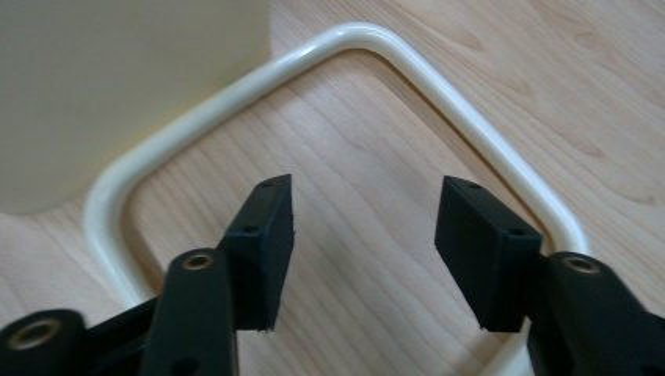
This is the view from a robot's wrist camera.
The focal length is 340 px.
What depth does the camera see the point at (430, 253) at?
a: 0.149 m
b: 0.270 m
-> a
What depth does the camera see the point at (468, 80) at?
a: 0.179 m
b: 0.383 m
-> a
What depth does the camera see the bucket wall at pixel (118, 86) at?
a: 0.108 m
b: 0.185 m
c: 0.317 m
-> a
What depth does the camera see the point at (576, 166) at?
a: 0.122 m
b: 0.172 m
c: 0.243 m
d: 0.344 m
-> b
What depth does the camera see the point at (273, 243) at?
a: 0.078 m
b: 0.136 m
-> a
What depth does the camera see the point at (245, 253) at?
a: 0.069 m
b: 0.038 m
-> a
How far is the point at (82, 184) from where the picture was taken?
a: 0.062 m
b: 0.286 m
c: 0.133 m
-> c
